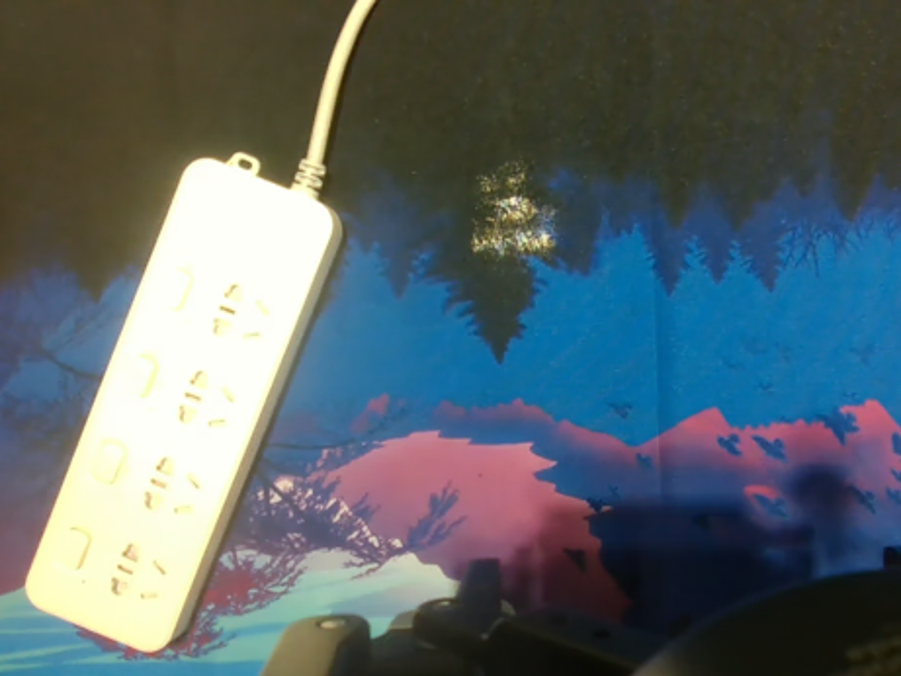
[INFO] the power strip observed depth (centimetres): 39.9
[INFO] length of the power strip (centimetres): 21.7
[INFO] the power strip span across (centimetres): 7.4
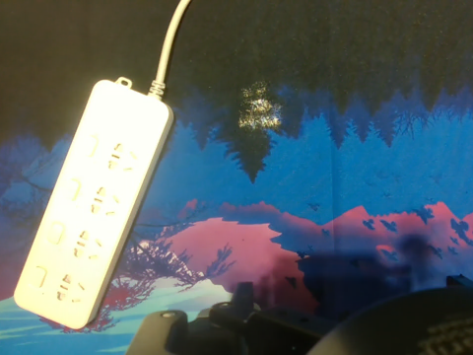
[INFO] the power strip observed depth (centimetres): 39.9
